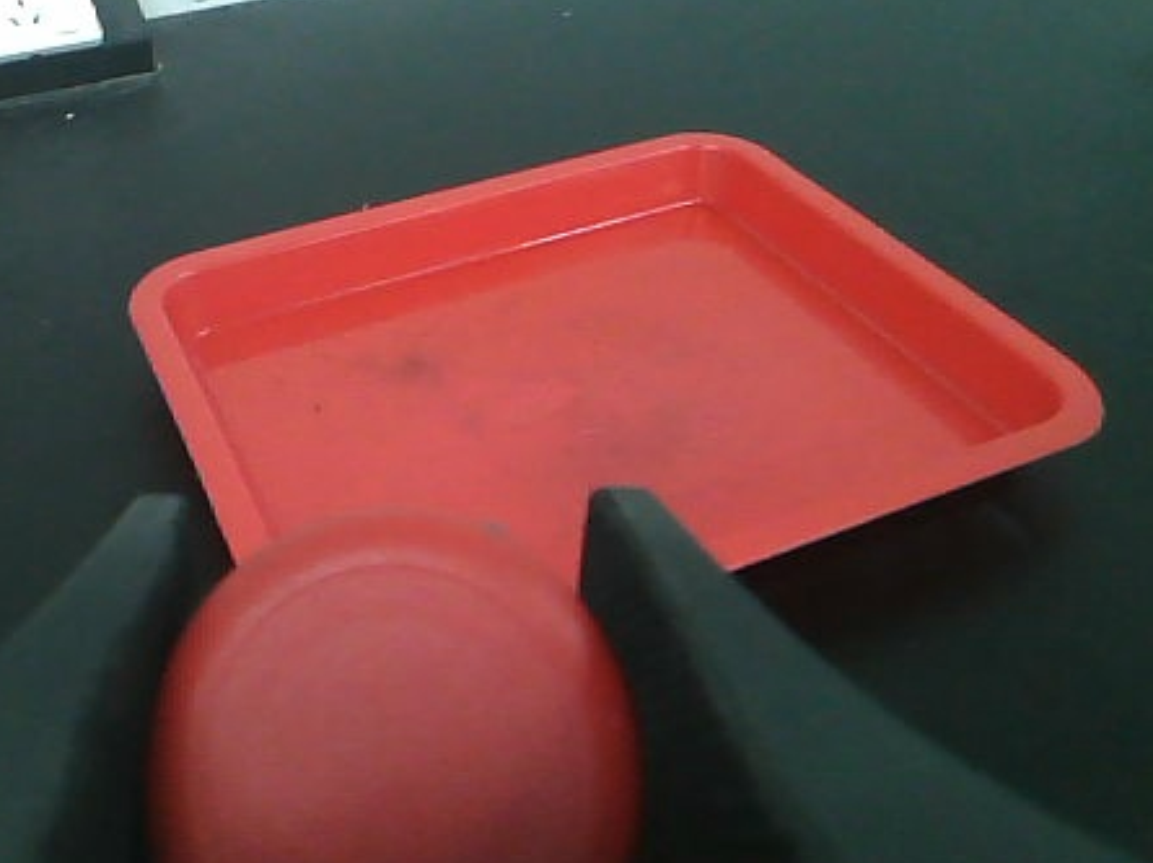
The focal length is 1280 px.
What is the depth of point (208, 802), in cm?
9.2
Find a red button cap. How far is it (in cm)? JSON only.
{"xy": [392, 732], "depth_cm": 9.0}
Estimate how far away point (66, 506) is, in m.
0.504
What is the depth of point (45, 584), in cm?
47.1
